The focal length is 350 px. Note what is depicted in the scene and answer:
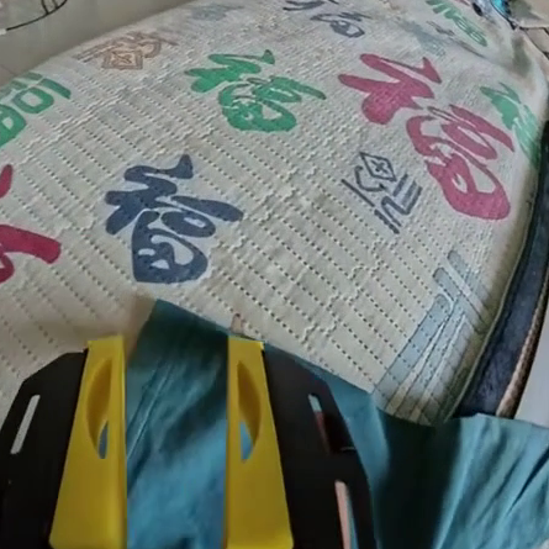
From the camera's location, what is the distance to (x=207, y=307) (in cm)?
23.8

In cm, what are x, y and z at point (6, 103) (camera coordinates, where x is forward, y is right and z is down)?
(26.8, -25.3, -19.4)

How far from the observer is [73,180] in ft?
0.82

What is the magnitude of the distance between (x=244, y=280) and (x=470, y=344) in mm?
217

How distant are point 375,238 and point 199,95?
0.22m

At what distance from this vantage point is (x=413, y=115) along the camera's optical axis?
1.413ft

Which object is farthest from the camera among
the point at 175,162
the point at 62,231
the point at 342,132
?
the point at 342,132

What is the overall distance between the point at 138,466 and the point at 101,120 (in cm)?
29.6

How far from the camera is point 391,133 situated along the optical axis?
39.3 cm

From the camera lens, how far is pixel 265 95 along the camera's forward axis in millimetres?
355

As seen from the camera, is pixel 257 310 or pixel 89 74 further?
pixel 89 74

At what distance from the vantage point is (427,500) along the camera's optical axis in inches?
8.63

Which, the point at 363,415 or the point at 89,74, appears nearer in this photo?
the point at 363,415

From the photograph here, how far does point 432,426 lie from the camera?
10.17 inches

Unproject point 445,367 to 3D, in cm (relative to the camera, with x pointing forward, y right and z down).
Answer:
(28.3, 15.1, 7.1)

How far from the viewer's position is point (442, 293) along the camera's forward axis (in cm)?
31.2

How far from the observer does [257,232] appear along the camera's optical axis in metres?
0.28

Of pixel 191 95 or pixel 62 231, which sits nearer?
pixel 62 231

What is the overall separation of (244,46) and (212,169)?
221 mm

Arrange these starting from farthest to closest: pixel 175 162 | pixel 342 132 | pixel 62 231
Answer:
pixel 342 132 > pixel 175 162 > pixel 62 231

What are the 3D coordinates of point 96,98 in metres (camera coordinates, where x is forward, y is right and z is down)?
(0.296, -0.160, -0.183)

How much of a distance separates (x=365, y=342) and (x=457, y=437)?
10.5 centimetres

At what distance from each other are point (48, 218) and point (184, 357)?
153mm
